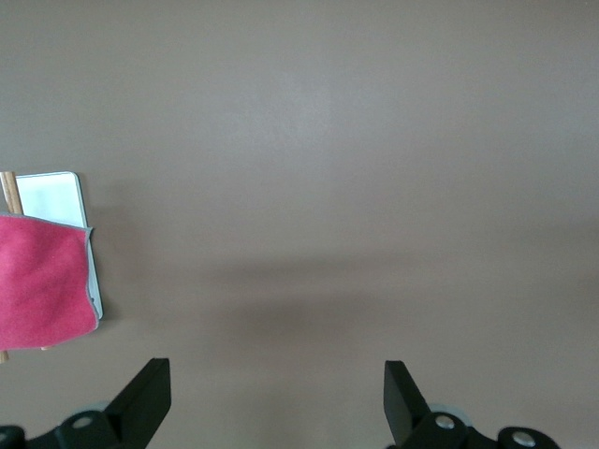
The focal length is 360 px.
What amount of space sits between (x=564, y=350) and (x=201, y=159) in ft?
2.197

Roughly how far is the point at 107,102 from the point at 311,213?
348mm

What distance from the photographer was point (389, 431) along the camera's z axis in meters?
0.626

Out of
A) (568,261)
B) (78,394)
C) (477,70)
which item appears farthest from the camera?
(78,394)

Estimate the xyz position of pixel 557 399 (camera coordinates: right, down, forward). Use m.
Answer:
(0.436, 0.293, 0.615)

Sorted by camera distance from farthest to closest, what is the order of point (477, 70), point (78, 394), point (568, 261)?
1. point (78, 394)
2. point (568, 261)
3. point (477, 70)

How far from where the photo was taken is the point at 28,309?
0.469 meters

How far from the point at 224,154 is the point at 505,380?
1.954ft

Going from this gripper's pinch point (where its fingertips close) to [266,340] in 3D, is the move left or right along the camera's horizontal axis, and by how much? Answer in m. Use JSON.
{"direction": "left", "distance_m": 0.049}

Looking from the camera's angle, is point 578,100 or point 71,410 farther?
point 71,410

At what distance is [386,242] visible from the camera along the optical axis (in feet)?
1.876

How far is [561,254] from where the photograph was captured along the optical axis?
57.5cm

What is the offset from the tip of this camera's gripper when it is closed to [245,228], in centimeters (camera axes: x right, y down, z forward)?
(-7.8, -6.2, 40.4)

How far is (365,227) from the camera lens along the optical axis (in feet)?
1.863

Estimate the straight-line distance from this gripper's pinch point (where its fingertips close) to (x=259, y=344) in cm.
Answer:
45.8

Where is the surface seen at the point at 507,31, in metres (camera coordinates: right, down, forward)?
(0.298, -0.286, 0.521)

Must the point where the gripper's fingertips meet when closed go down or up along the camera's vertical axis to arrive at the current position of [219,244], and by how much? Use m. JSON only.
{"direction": "up", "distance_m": 0.037}

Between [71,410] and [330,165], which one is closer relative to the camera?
[330,165]

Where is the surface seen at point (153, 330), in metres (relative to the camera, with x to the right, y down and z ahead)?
(-0.245, 0.169, 0.596)

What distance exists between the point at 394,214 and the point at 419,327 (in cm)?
19.4

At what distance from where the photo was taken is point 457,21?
0.519 meters

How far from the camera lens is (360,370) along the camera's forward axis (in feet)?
1.991

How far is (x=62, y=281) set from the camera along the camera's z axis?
507mm

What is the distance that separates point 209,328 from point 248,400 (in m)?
0.145

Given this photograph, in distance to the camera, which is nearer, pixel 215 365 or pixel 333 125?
pixel 333 125

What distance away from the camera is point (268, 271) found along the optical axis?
22.79 inches

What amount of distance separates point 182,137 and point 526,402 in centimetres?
71.6
